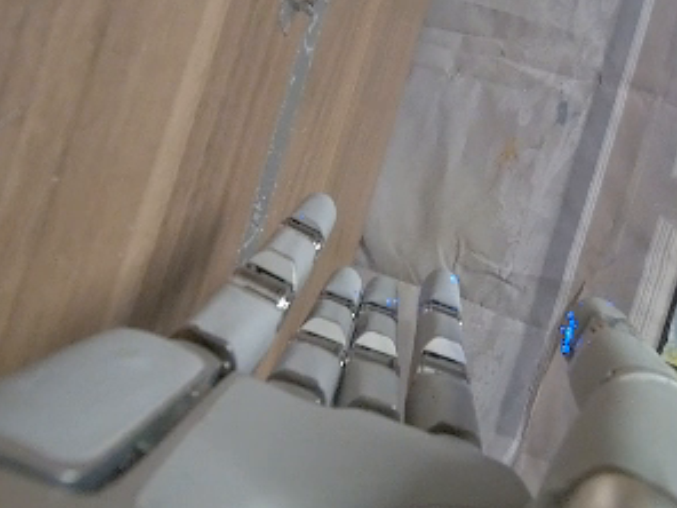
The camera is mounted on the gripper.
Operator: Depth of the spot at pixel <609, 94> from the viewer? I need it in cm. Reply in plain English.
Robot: Looking through the camera, the spot at pixel <609, 94> is about 47 centimetres away.
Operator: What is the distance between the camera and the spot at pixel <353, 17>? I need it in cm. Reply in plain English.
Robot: The camera sees the spot at pixel <353, 17> at a depth of 31 centimetres.
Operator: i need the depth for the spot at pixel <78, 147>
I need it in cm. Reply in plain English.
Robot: Seen from the camera, the spot at pixel <78, 147> lies at a depth of 13 centimetres.
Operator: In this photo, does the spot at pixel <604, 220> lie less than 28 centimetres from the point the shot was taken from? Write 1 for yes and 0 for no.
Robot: 0
